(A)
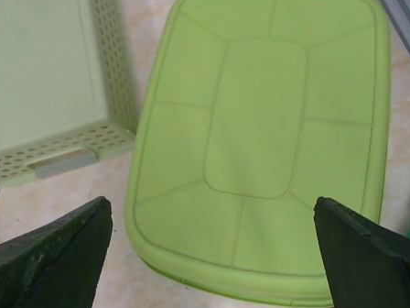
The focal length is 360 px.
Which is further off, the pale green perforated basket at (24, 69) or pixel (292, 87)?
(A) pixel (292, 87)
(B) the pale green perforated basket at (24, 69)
(B)
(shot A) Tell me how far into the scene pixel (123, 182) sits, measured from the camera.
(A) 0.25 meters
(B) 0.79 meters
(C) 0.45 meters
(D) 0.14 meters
(C)
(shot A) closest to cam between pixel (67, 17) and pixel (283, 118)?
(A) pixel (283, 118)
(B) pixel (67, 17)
(A)
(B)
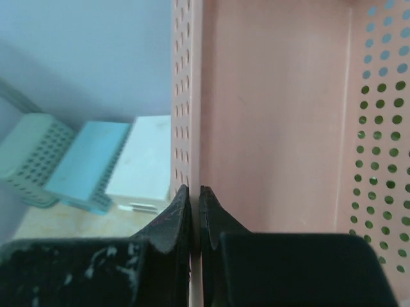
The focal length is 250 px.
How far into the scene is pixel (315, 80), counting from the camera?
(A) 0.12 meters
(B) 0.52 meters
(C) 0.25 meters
(C)
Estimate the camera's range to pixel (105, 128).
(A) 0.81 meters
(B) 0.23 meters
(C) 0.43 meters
(A)
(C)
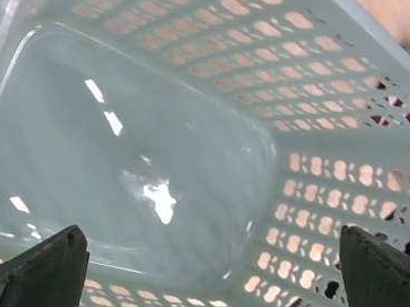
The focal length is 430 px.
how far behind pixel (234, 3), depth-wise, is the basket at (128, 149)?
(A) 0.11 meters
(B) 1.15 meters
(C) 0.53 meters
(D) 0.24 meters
(A)
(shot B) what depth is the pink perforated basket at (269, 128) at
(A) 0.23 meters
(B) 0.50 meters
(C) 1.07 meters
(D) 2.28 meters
(A)
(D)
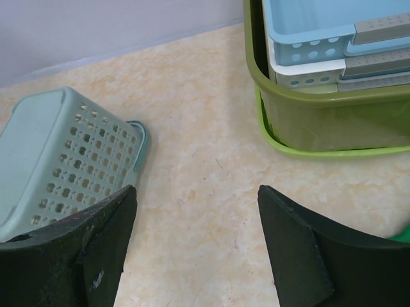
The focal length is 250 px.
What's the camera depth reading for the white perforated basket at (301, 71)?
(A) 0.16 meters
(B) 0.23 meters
(B)
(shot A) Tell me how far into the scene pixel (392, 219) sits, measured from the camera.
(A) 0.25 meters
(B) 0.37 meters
(B)
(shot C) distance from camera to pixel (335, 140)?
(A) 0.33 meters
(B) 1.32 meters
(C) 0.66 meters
(A)
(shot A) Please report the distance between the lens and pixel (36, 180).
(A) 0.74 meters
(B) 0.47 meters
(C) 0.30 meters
(B)
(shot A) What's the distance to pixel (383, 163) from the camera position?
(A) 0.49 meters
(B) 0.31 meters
(B)
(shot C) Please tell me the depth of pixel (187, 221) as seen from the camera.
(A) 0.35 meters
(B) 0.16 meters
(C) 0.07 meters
(A)
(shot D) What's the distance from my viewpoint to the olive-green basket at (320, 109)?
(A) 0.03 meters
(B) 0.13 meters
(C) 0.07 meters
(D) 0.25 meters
(D)
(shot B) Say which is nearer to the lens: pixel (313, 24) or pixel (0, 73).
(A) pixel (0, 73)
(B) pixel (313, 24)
(B)
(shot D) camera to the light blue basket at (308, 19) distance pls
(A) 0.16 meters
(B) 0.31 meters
(B)
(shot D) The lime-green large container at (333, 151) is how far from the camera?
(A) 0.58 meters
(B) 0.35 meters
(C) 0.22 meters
(B)
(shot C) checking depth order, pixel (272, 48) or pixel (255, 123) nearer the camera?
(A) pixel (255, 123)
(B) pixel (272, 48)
(B)
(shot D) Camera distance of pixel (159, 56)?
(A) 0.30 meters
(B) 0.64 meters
(B)
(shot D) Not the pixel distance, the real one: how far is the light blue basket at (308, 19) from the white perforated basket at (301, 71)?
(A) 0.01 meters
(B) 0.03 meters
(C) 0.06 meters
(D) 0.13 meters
(D)
